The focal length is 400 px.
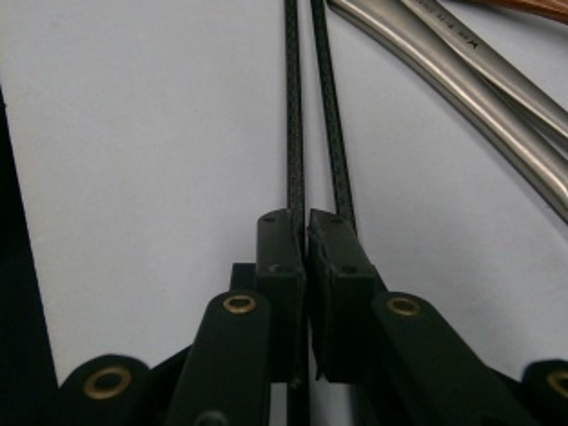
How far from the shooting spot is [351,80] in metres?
0.14

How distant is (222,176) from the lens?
120mm

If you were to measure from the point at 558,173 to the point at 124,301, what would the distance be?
5.14 inches

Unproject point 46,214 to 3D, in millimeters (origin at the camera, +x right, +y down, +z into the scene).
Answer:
(-71, 1, 113)

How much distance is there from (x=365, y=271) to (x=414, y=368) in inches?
0.87

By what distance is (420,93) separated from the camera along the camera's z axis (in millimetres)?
135

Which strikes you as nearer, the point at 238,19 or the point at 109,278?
the point at 109,278

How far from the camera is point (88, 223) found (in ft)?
0.37

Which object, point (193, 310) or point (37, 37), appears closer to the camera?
point (193, 310)

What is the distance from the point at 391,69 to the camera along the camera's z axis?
5.42 inches

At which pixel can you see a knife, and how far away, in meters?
(510, 111), 0.128 meters

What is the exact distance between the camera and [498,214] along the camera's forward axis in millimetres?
120

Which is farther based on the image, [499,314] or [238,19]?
[238,19]

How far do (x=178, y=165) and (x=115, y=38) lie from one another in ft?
0.19

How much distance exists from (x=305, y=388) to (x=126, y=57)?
0.12 m

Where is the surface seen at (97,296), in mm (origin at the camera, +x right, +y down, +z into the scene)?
(-52, 23, 106)

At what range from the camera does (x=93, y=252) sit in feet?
0.36

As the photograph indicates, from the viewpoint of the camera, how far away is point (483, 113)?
0.419ft
